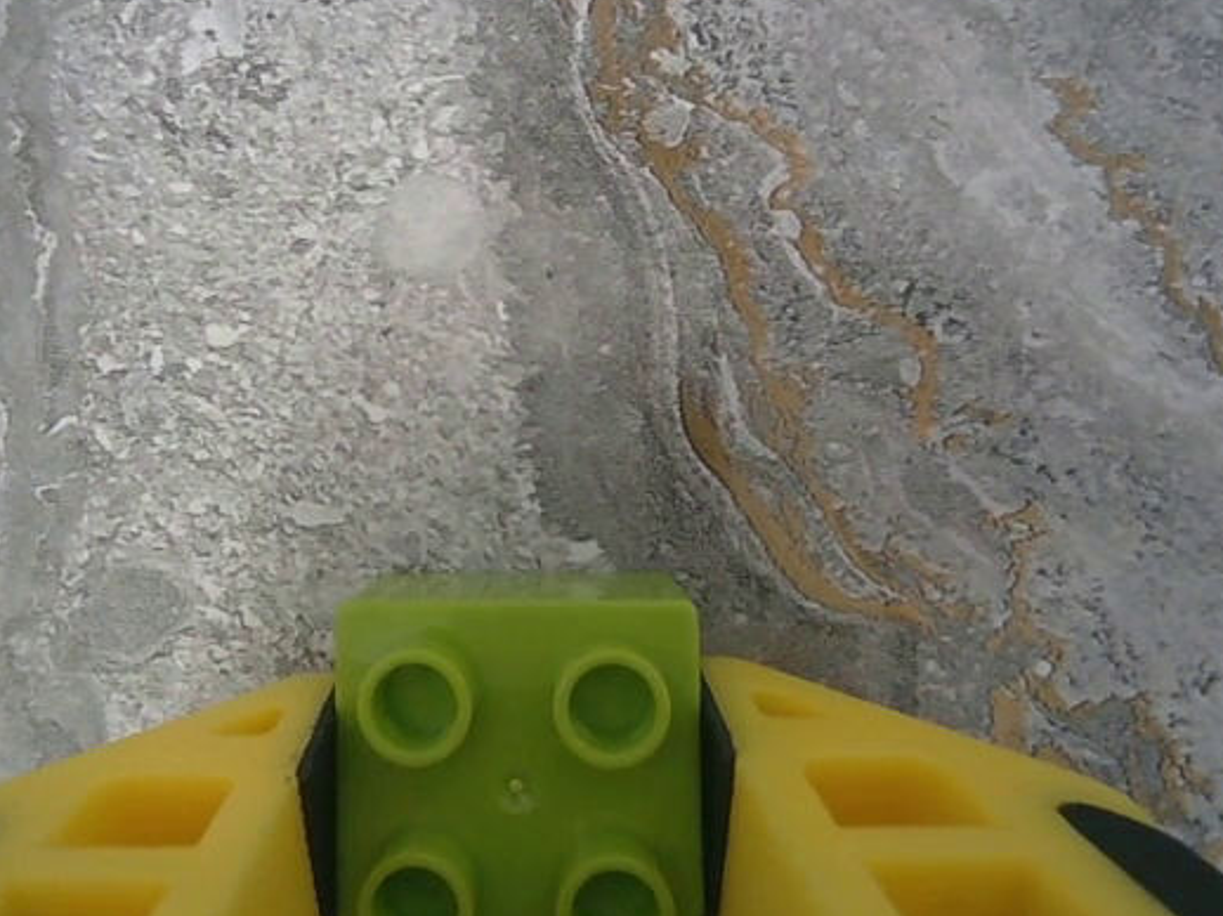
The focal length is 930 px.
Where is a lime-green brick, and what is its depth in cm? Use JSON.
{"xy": [515, 714], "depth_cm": 7.7}
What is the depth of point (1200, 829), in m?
0.092
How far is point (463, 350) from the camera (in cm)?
10.2
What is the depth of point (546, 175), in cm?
10.3
